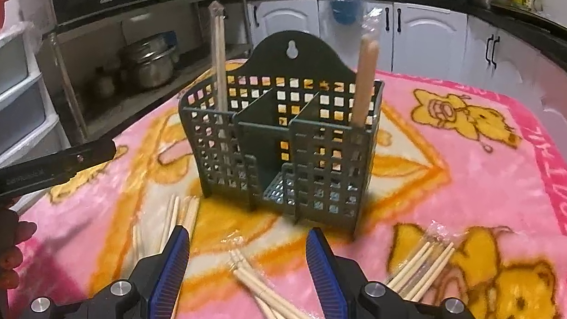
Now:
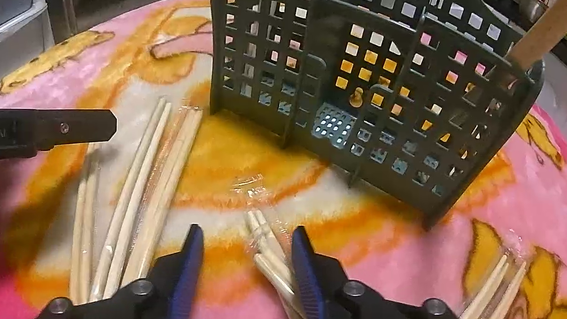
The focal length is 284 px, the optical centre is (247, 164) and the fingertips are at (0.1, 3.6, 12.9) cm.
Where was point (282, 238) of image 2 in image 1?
[252, 262]
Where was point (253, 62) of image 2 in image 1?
[219, 163]
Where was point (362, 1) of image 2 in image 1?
[279, 101]
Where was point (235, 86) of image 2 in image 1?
[215, 179]
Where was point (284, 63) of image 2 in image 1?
[235, 161]
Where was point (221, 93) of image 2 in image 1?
[208, 184]
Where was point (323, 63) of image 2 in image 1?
[254, 158]
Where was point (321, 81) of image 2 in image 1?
[258, 167]
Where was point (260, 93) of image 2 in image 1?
[229, 181]
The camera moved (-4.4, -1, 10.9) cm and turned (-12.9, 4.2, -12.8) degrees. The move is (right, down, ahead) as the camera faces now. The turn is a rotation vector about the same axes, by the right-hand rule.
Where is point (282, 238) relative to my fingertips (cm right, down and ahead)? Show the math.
In image 1: (252, 262)
Lens distortion: small
With the camera's turn undone = (252, 262) rotated by (12.9, -4.2, 12.8) degrees = (218, 192)
Parallax in x = 218 − 282 = -64 px
Pixels from centre = 218 − 247 = -29 px
Depth = (focal length × move right − pixels from centre × move ahead) / parallax = (284 × (-4.4) − (-29) × 10.9) / (-64) = (-1249.6 − (-316.1)) / (-64) = -933.5 / (-64) = 14.6 cm
Right of the camera ≈ 1.8 cm
Down from the camera ≈ 4.0 cm
From the fingertips = (right, down, depth) − fingertips = (1.8, 4.0, 14.6) − (0.1, 3.6, 12.9) = (1.7, 0.4, 1.7) cm
Is that point where the fingertips would close? no
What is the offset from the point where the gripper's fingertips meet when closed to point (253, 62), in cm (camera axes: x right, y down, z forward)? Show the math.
In image 1: (219, 163)
Lens distortion: small
With the camera's turn undone = (219, 163) rotated by (12.9, -4.2, 12.8) degrees = (205, 89)
Parallax in x = 205 − 253 = -48 px
Pixels from centre = 205 − 247 = -42 px
Depth = (focal length × move right − pixels from centre × move ahead) / parallax = (284 × (-4.4) − (-42) × 10.9) / (-48) = (-1249.6 − (-457.8)) / (-48) = -791.8 / (-48) = 16.5 cm
Right of the camera ≈ 0.4 cm
Down from the camera ≈ -6.2 cm
From the fingertips = (right, down, depth) − fingertips = (0.4, -6.2, 16.5) − (0.1, 3.6, 12.9) = (0.3, -9.8, 3.6) cm
Is that point where the fingertips would close? no
